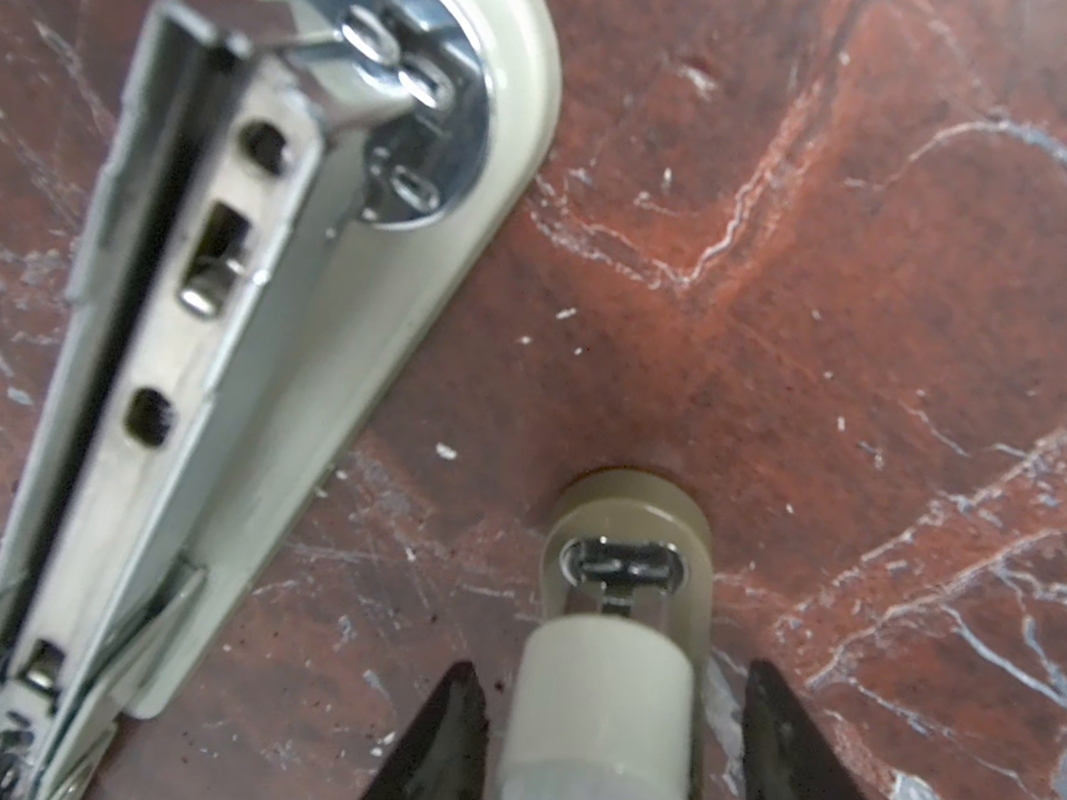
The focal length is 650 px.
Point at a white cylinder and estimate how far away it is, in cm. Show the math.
Pixel: (600, 720)
Edges: (502, 757), (690, 767)
Size in the image = √((690 - 502)² + (767 - 757)²) = 188 px
Actual size ≈ 2.2 cm
Distance = focal length · actual size / size in the image = 650 · 2.2 / 188 = 7.6 cm
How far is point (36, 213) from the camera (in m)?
0.10
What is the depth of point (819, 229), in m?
0.09
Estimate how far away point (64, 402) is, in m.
0.07
